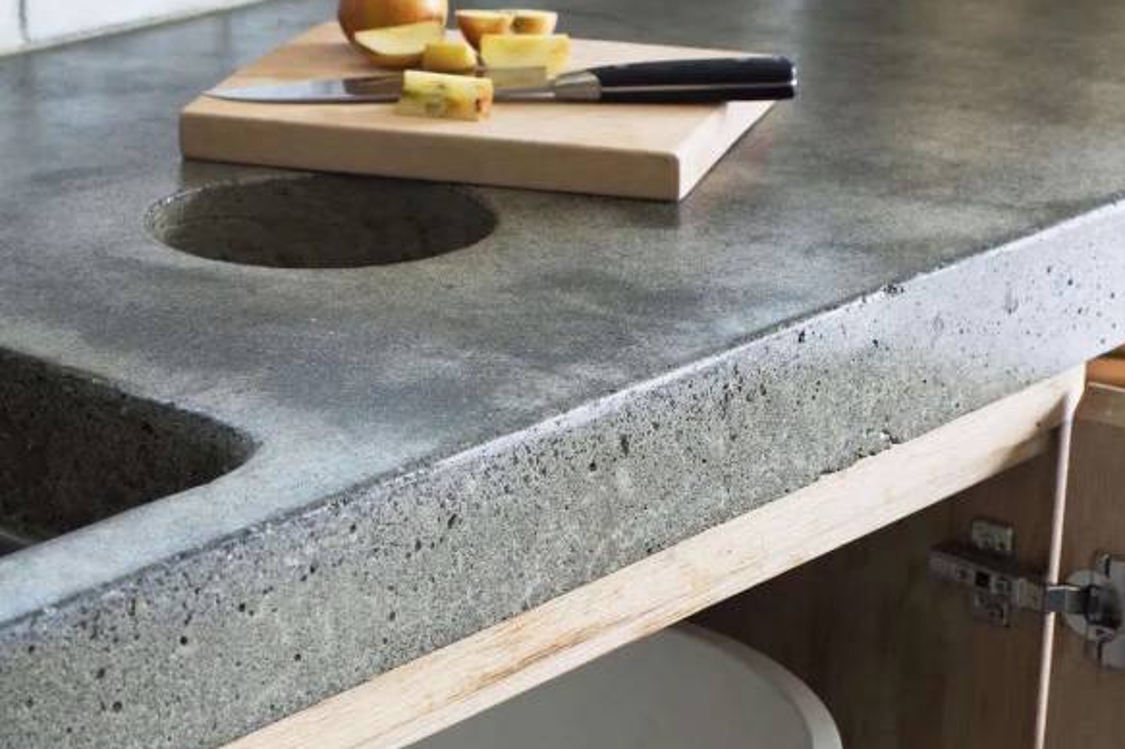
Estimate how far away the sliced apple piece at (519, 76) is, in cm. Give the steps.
Edge pixels: (487, 78), (549, 75)
True span across the line of sight ≈ 3.5 cm
Span in pixels = √((549 - 487)² + (78 - 75)²) = 62 px
Focal length ≈ 2520 px
Distance = focal length × true span / span in pixels = 2520 × 3.5 / 62 = 142.3 cm
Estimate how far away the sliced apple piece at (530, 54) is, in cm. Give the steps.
Edge pixels: (479, 58), (570, 51)
True span across the line of sight ≈ 5.3 cm
Span in pixels = √((570 - 479)² + (58 - 51)²) = 91 px
Distance = focal length × true span / span in pixels = 2520 × 5.3 / 91 = 146.8 cm
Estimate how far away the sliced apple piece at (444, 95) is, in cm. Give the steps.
Edge pixels: (400, 93), (493, 101)
True span across the line of sight ≈ 5.1 cm
Span in pixels = √((493 - 400)² + (101 - 93)²) = 93 px
Distance = focal length × true span / span in pixels = 2520 × 5.1 / 93 = 138.2 cm
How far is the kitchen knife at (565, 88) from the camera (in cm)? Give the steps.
Edge pixels: (216, 88), (798, 88)
True span across the line of sight ≈ 32.4 cm
Span in pixels = 798 - 216 = 582 px
Distance = focal length × true span / span in pixels = 2520 × 32.4 / 582 = 140.3 cm
